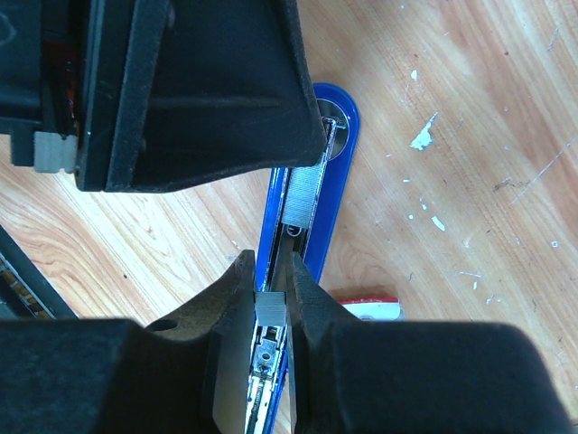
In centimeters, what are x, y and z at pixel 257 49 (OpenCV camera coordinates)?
(-0.7, -4.3, 9.1)

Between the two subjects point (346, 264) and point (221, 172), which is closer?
point (221, 172)

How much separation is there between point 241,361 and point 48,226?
0.174 meters

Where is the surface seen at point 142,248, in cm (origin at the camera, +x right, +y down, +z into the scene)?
(-8.2, 1.9, 20.0)

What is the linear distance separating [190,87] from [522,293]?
18.1cm

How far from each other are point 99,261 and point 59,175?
0.176 feet

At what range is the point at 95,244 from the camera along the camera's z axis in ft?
0.669

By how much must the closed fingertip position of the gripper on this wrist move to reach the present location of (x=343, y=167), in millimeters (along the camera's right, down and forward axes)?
(33, -42, 16)

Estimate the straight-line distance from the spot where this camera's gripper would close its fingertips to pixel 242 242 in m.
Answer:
0.044

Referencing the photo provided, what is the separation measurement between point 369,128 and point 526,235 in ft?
0.298

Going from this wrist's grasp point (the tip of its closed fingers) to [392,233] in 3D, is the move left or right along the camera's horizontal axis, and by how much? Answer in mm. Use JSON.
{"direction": "right", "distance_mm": 59}

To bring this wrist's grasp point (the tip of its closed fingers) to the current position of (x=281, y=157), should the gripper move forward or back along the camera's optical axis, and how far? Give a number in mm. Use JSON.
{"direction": "back", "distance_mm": 26}

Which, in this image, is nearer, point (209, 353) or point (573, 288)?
point (209, 353)

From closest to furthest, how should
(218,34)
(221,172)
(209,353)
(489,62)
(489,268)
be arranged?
(209,353) < (218,34) < (221,172) < (489,62) < (489,268)

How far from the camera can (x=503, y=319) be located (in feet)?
0.585

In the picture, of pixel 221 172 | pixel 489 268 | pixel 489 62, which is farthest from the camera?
pixel 489 268

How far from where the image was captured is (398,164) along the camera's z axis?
0.167 m

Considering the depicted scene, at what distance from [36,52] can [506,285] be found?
0.658ft

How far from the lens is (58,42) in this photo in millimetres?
67

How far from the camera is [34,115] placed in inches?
2.50

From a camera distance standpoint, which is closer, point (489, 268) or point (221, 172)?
point (221, 172)

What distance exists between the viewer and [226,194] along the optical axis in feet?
0.603

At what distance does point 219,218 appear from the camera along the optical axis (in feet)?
0.616

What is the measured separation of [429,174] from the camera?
166 mm

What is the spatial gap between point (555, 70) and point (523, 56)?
15mm

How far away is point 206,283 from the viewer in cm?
20.0

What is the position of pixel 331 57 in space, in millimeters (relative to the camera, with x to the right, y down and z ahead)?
(21, -71, 159)
